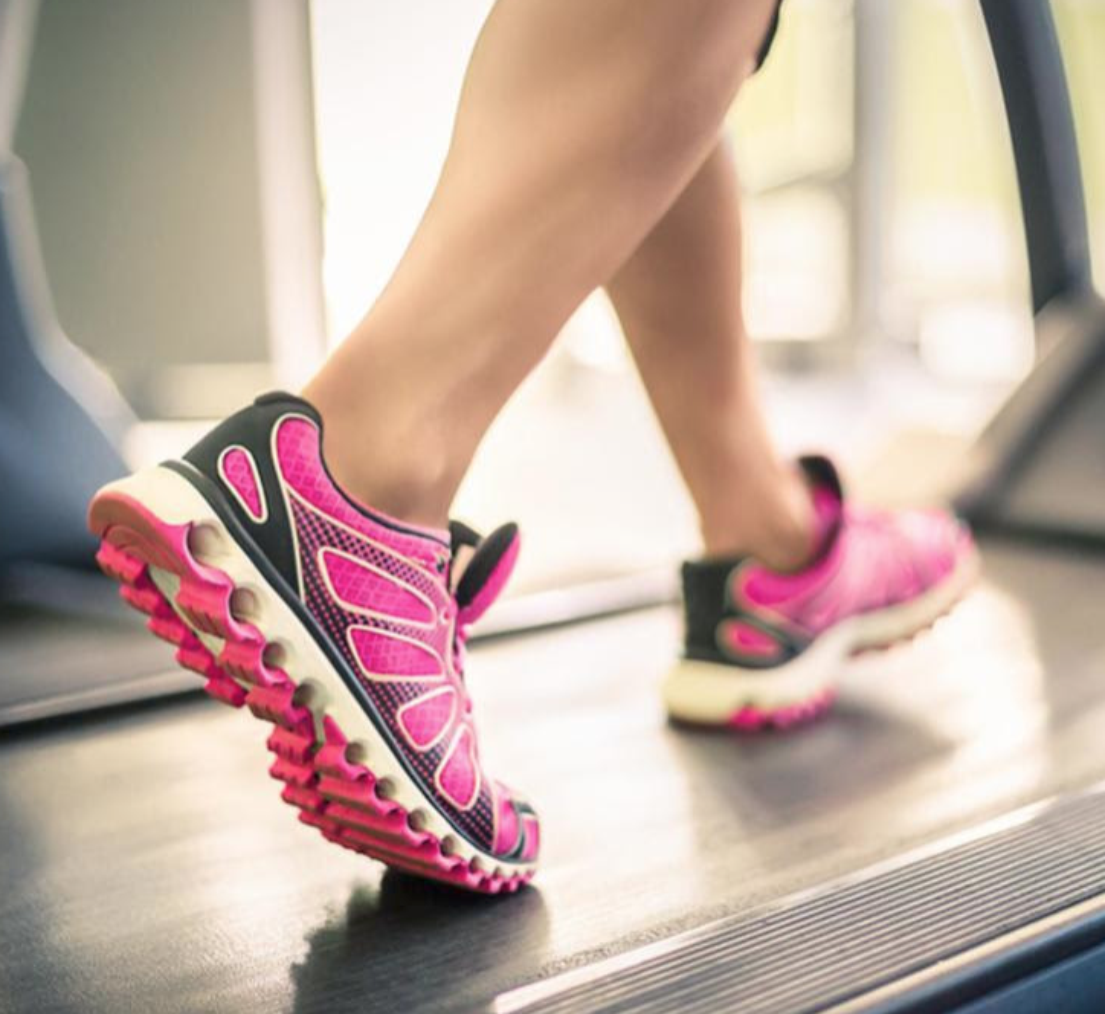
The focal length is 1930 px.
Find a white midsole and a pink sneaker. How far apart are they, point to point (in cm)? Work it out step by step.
White midsole: pixel (296, 649), depth ≈ 86.4 cm
Pink sneaker: pixel (327, 637), depth ≈ 87.9 cm
Difference in the image plane ≈ 1.3 cm
Depth difference = 87.9 - 86.4 = 1.5 cm
Distance = √(difference in the image plane² + depth difference²) = √(1.3² + 1.5²) = 2.0 cm
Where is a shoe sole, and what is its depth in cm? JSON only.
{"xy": [278, 681], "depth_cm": 85.7}
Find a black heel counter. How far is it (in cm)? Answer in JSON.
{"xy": [261, 452], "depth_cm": 88.1}
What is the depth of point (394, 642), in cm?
90.0
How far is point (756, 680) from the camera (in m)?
1.270
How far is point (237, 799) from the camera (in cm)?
114.4
